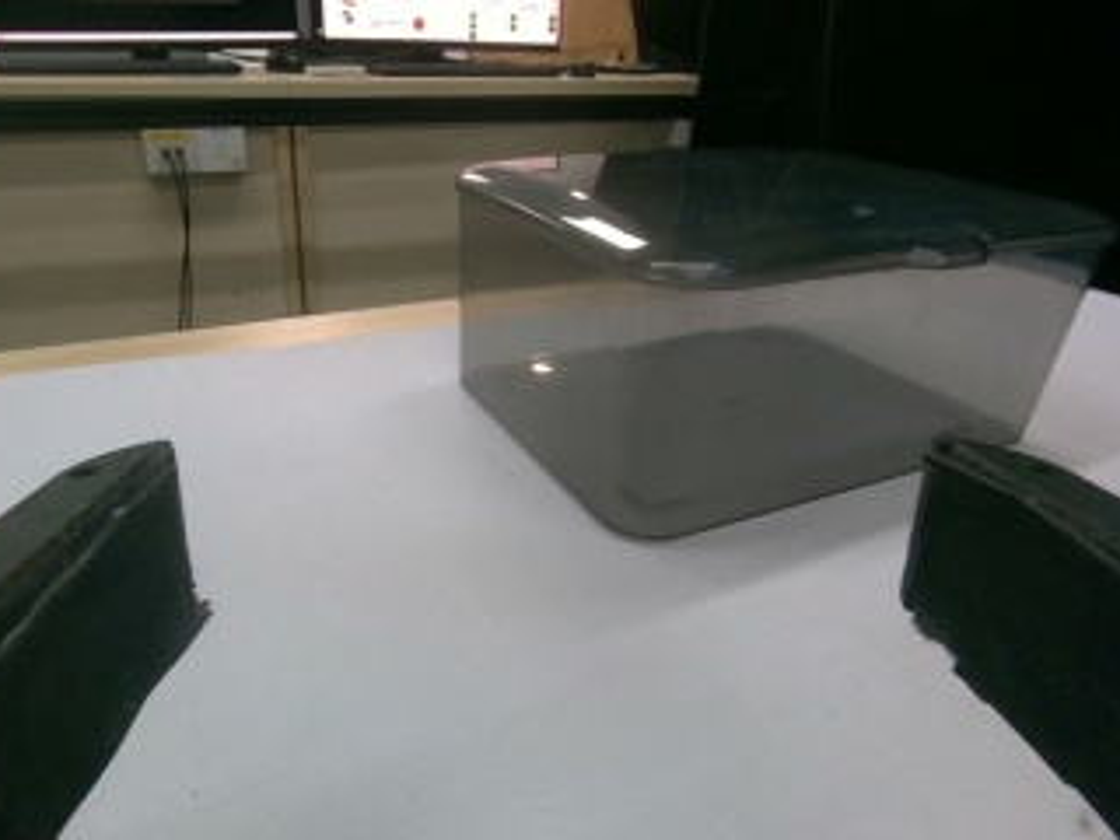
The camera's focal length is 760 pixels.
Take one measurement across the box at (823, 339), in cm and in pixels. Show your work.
True size: about 25.2 cm
Opposite edges: (463, 347), (1065, 335)
Apparent size = sqrt((1065 - 463)^2 + (347 - 335)^2) = 602 px
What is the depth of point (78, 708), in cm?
6.8
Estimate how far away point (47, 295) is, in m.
1.329
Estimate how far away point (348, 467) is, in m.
0.309
